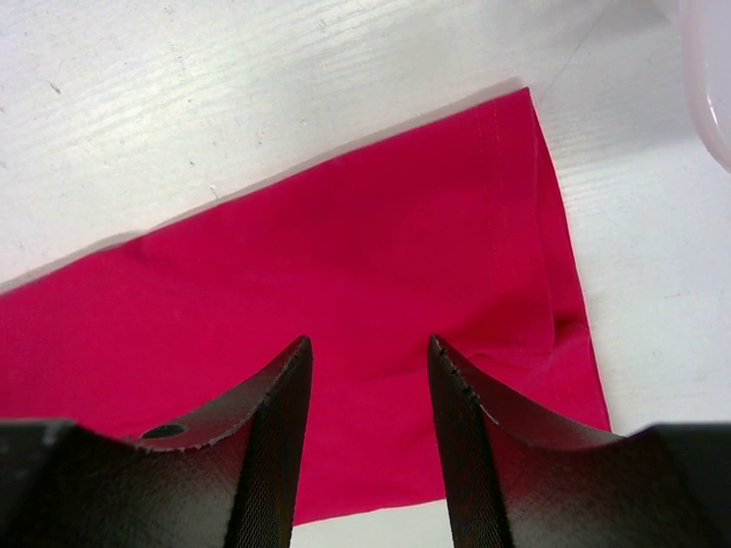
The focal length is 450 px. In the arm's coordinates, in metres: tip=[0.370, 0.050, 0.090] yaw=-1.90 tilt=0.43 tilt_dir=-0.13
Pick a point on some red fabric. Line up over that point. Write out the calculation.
Red fabric: pixel (427, 231)
Spot straight below the gripper: (386, 246)
Error right in the image ~ 0.020 m
Error up in the image ~ 0.009 m
Image right, in the arm's axes = (cos(yaw), sin(yaw)) = (cos(-1.90), sin(-1.90)) = (-0.323, -0.946)
Image up, in the arm's axes = (-sin(yaw), cos(yaw)) = (0.946, -0.323)
Move = error right * image right + error up * image up = 0.020 * (-0.323, -0.946) + 0.009 * (0.946, -0.323) = (0.002, -0.022) m
Target = tip + move = (0.370, 0.050) + (0.002, -0.022) = (0.372, 0.028) m
Distance to move = sqrt(0.002**2 + (-0.022)**2) = 0.022 m
Lined up before moving (within 0.02 m)? 0.022 >= 0.02, so no
